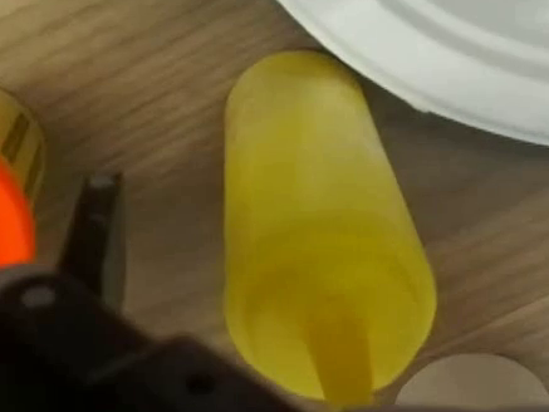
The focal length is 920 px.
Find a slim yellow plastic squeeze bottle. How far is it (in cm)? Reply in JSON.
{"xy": [327, 269], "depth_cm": 14.6}
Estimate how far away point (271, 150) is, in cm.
18.0
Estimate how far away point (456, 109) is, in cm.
21.2
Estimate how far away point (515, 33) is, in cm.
21.6
